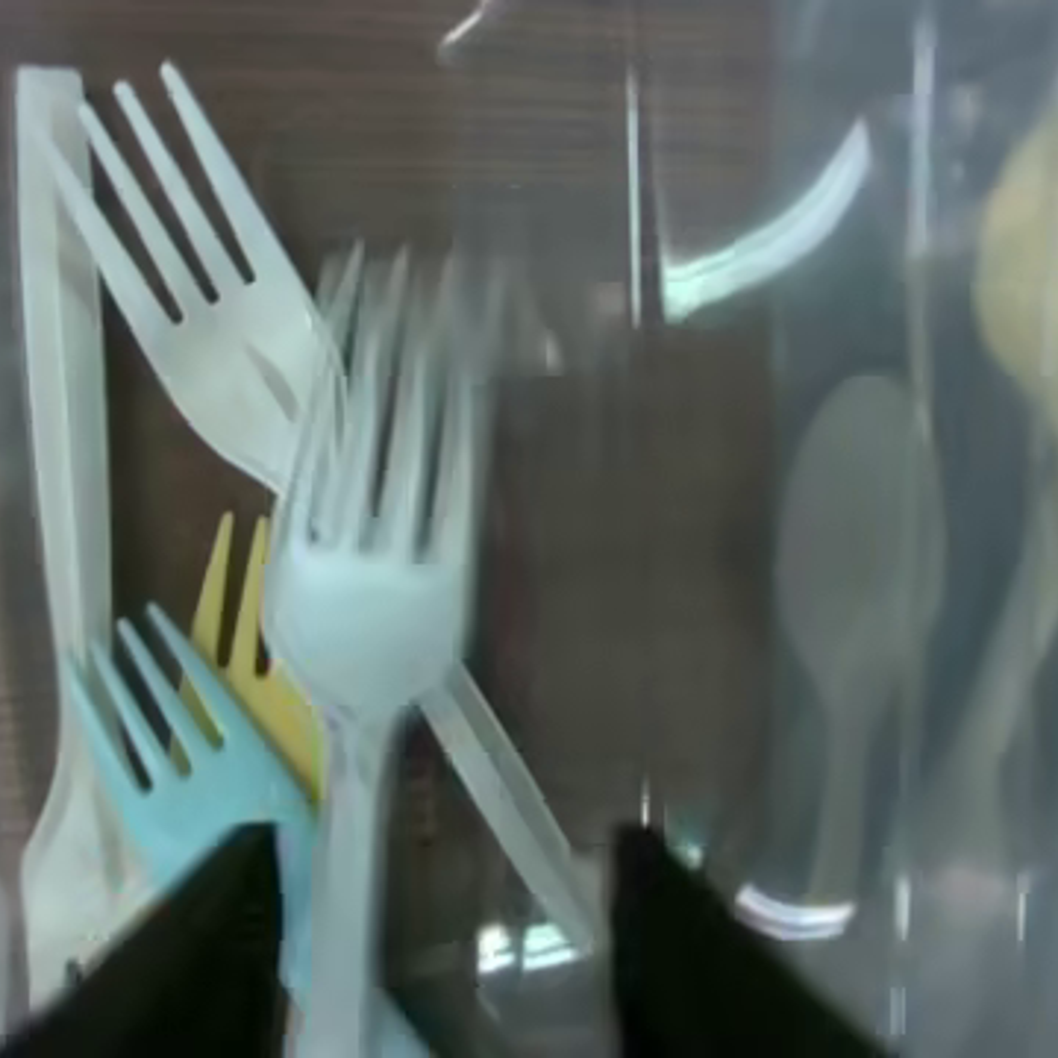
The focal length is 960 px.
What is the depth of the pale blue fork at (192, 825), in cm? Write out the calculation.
Real span ≈ 2.6 cm
Opposite edges: (144, 860), (280, 763)
Apparent span = √((280 - 144)² + (860 - 763)²) = 167 px
Depth = focal length · real span / apparent span = 960 · 2.6 / 167 = 14.9 cm
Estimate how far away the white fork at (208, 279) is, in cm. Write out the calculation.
Real span ≈ 2.7 cm
Opposite edges: (130, 324), (276, 241)
Apparent span = √((276 - 130)² + (324 - 241)²) = 168 px
Depth = focal length · real span / apparent span = 960 · 2.7 / 168 = 15.4 cm
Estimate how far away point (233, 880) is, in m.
0.078
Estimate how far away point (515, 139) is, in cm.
16.2
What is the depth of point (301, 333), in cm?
15.7
